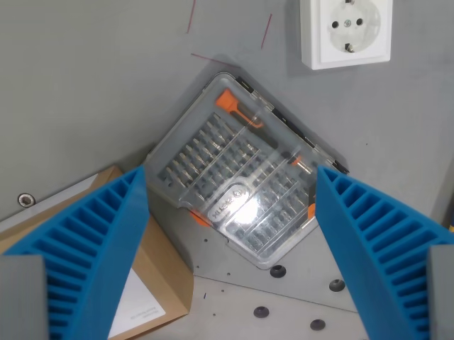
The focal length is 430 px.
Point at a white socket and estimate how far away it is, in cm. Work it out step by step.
Location: (344, 33)
Endpoints: (301, 34), (391, 34)
Apparent span = 391 - 301 = 90 px
True span ≈ 7.0 cm
Distance = focal length · true span / apparent span = 430 · 7.0 / 90 = 33.4 cm
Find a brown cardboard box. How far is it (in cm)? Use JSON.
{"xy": [159, 267], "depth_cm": 40.8}
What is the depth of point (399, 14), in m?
0.368
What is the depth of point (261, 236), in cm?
43.5
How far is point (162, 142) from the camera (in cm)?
40.0
